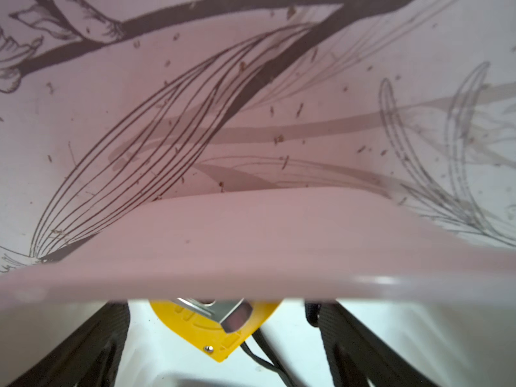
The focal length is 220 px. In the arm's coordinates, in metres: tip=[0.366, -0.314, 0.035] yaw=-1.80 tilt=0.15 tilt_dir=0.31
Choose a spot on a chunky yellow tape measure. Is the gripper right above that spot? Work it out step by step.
Chunky yellow tape measure: at (223, 342)
Where the gripper would land: (229, 278)
Offset right in the image ≈ -0.001 m
Offset up in the image ≈ -0.018 m
Image right, in the arm's axes = (cos(yaw), sin(yaw)) = (cos(-1.80), sin(-1.80)) = (-0.227, -0.974)
Image up, in the arm's axes = (-sin(yaw), cos(yaw)) = (0.974, -0.227)
Move = offset right · image right + offset up · image up = -0.001 · (-0.227, -0.974) + (-0.018) · (0.974, -0.227) = (-0.017, 0.005) m
Target = tip + move = (0.366, -0.314) + (-0.017, 0.005) = (0.349, -0.309) m
Distance to move = √((-0.017)² + 0.005²) = 0.018 m
Lined up (within 0.02 m)? 0.018 < 0.02, so yes
